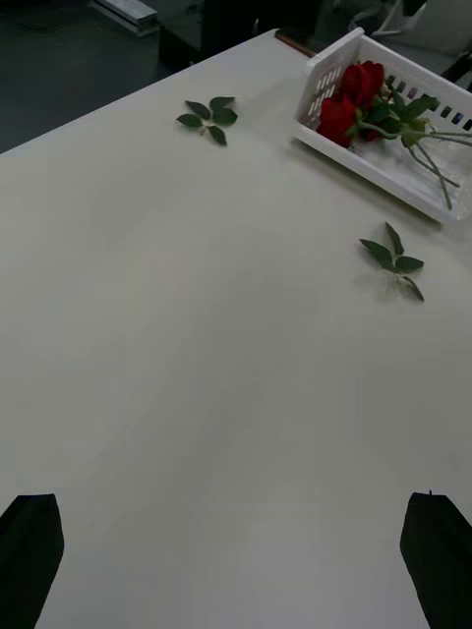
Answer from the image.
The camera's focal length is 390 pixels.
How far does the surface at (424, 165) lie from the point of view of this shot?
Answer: around 28.6 inches
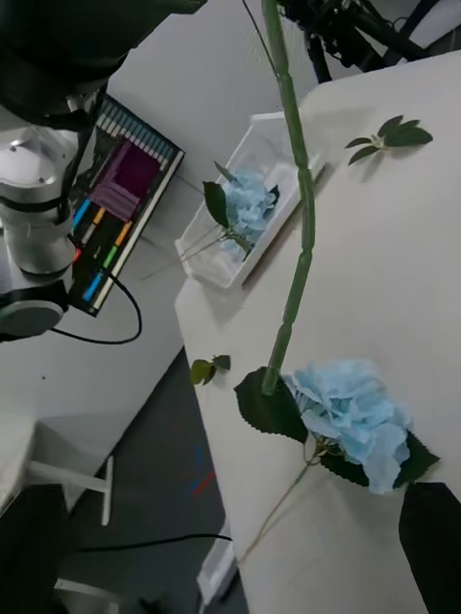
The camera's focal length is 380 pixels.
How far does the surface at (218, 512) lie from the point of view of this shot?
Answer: around 71.7 inches
